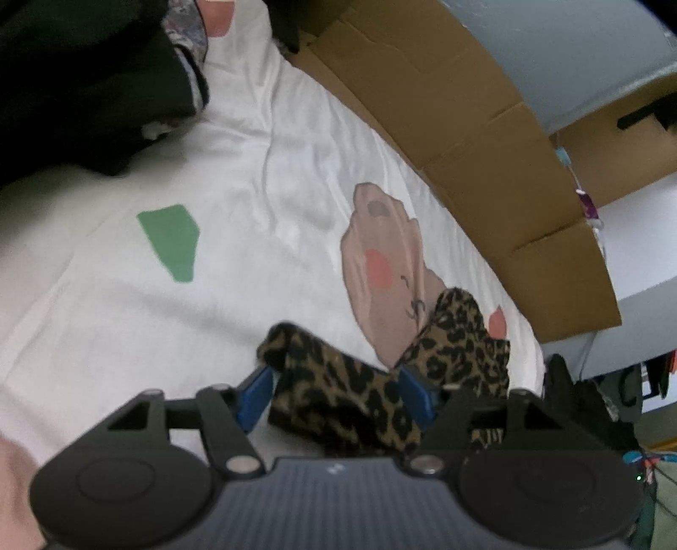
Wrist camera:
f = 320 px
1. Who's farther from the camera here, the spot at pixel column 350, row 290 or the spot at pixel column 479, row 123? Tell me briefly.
I'd go with the spot at pixel column 479, row 123.
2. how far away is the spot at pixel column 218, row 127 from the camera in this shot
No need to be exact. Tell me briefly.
About 21 cm.
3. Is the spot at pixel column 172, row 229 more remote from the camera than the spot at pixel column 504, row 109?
no
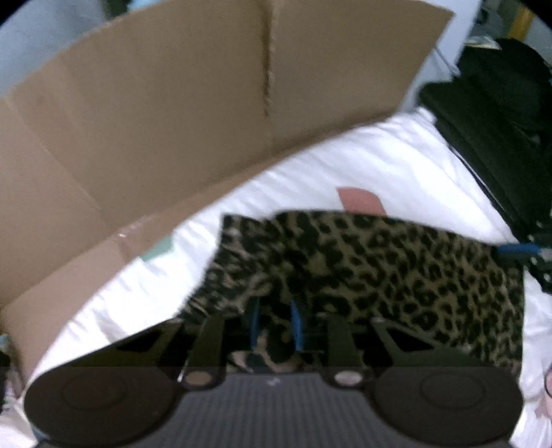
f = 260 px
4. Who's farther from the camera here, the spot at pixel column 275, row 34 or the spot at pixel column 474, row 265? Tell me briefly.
I'd go with the spot at pixel column 474, row 265.
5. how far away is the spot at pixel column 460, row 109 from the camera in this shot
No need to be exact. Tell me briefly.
About 32 cm.
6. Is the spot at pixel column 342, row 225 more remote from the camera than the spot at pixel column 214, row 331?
yes
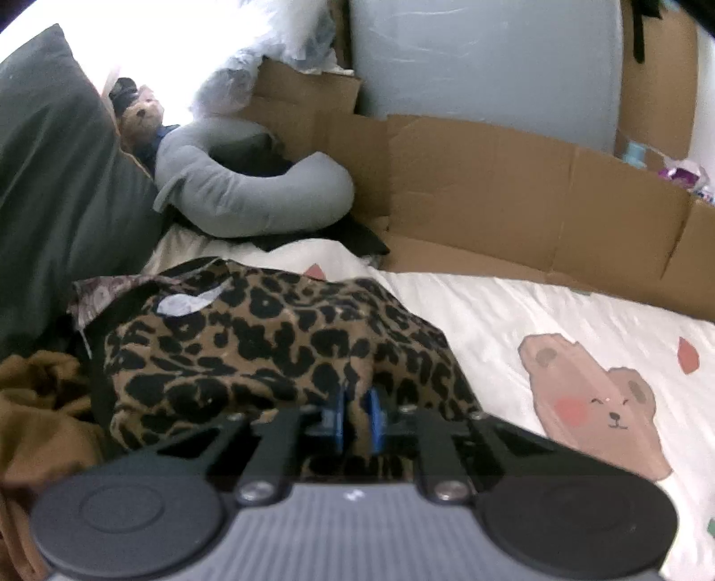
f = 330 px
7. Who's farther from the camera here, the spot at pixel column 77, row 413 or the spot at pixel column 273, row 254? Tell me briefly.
I'd go with the spot at pixel column 273, row 254.
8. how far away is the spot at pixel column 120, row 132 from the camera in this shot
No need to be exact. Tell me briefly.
About 36 cm.
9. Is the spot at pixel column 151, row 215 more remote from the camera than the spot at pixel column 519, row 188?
no
